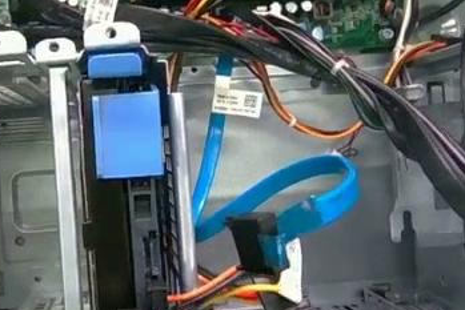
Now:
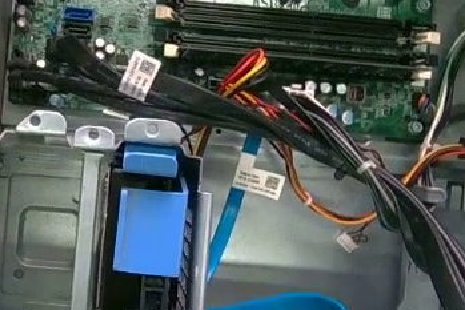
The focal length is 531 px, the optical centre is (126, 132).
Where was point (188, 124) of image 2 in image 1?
[157, 51]
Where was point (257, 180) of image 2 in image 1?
[236, 101]
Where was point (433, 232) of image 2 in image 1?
[413, 117]
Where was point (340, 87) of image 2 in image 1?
[305, 4]
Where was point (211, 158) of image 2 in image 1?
[189, 98]
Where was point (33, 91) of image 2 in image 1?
hidden
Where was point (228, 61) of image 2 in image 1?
out of view
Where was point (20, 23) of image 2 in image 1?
out of view
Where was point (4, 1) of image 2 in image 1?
out of view
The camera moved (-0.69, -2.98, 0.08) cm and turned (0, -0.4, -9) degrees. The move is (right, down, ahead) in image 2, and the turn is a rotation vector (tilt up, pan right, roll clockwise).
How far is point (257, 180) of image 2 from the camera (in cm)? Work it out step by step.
Same point in image 1: (236, 101)
Lens distortion: small
Corrected for the turn = (236, 101) rotated by (0, 0.4, 9) degrees = (243, 119)
Disparity in y = 119 − 180 = -61 px
Pixels from centre = 119 − 132 = -13 px
Depth = (focal length × move down − pixels from centre × move ahead) ÷ disparity = (531 × (-2.98) − (-13) × 0.08) ÷ (-61) = (-1582.38 − (-1.04)) ÷ (-61) = -1581.34 ÷ (-61) = 25.9 cm
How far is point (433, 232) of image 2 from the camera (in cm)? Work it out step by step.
Same point in image 1: (413, 117)
Lens distortion: small
Corrected for the turn = (413, 117) rotated by (0, 0.4, 9) degrees = (417, 162)
Disparity in y = 162 − 232 = -70 px
Pixels from centre = 162 − 132 = 30 px
Depth = (focal length × move down − pixels from centre × move ahead) ÷ disparity = (531 × (-2.98) − 30 × 0.08) ÷ (-70) = (-1582.38 − 2.4) ÷ (-70) = -1584.78 ÷ (-70) = 22.6 cm
